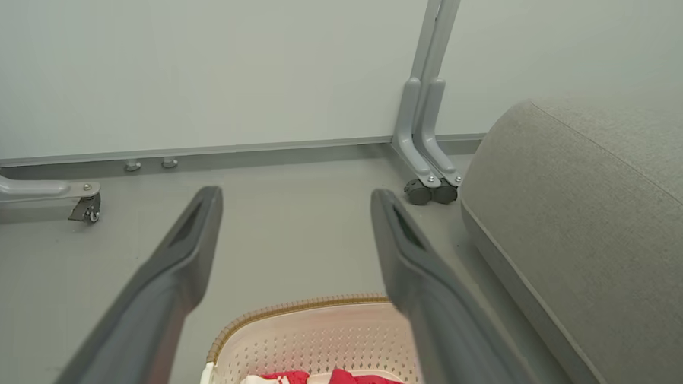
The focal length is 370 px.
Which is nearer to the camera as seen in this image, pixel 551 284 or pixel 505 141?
pixel 551 284

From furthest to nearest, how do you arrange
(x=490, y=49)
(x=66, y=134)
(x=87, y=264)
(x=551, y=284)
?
(x=490, y=49)
(x=66, y=134)
(x=87, y=264)
(x=551, y=284)

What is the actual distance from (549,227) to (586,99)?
208 millimetres

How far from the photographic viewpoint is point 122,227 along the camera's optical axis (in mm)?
706

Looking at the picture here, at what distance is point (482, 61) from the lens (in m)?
0.942

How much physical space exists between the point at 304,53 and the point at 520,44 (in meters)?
0.536

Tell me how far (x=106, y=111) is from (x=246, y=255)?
0.423 meters

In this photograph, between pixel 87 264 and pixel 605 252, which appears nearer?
pixel 605 252

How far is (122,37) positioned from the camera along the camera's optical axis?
0.636 meters

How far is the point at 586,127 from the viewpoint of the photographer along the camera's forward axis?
55.0cm

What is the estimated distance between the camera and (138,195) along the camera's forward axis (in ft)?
2.586

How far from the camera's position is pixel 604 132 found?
1.752 ft

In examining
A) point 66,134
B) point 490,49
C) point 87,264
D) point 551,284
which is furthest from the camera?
point 490,49

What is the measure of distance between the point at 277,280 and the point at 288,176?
32.2 cm

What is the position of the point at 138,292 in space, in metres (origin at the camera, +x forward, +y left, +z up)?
(0.068, 0.040, -0.020)

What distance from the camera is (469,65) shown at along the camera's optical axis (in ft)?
3.082

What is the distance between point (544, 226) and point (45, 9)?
34.73 inches

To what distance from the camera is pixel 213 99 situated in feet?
2.538

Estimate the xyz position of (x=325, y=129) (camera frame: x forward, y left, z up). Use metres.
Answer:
(0.919, 0.039, 0.156)

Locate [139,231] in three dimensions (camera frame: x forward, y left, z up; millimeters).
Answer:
(704, 408, -81)

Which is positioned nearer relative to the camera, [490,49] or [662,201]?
[662,201]

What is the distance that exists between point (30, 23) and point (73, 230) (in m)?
0.399

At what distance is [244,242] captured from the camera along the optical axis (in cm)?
73.0
